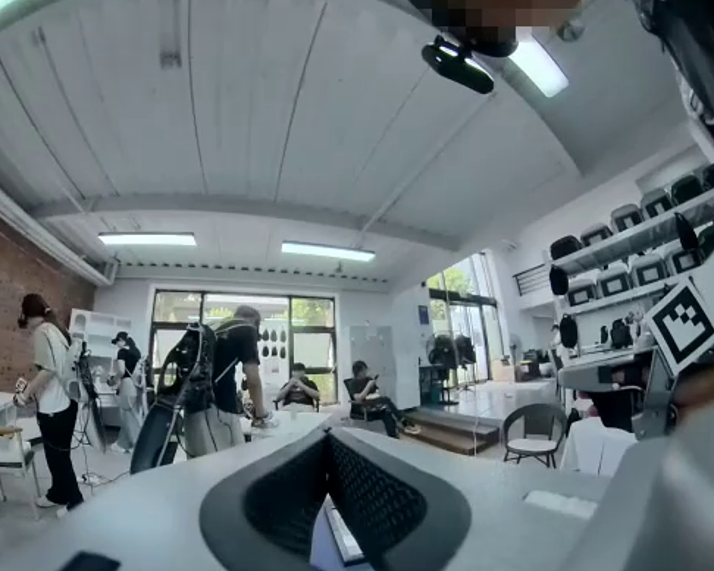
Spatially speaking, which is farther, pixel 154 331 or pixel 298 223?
pixel 154 331

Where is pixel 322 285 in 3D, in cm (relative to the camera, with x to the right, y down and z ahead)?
(-66.4, -0.6, 426.1)

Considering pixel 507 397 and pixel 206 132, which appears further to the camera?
pixel 507 397

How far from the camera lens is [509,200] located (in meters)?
2.52

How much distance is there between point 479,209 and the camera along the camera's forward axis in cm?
271.4

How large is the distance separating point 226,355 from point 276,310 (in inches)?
124.13

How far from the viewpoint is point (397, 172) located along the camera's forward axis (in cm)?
213.0

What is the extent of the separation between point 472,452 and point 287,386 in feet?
8.29

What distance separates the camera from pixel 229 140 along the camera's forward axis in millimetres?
1511

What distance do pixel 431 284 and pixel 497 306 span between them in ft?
8.80

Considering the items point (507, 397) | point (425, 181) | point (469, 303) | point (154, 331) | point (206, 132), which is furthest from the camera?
point (469, 303)

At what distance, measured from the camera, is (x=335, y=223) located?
8.398 feet

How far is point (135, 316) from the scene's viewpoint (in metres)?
2.73

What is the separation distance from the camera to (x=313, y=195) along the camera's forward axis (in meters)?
2.31

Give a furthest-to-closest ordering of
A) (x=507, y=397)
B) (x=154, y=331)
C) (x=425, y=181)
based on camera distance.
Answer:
(x=507, y=397)
(x=154, y=331)
(x=425, y=181)

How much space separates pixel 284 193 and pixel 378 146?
1.04 metres

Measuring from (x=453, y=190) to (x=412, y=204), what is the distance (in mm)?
495

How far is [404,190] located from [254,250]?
2.26m

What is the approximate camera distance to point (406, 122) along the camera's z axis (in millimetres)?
1626

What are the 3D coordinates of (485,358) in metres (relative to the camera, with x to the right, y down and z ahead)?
(3.759, 2.012, 5.834)

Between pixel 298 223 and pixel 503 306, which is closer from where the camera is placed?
pixel 298 223

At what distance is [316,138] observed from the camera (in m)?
1.68

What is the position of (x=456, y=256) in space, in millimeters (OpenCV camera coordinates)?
(1582, -488, 3484)
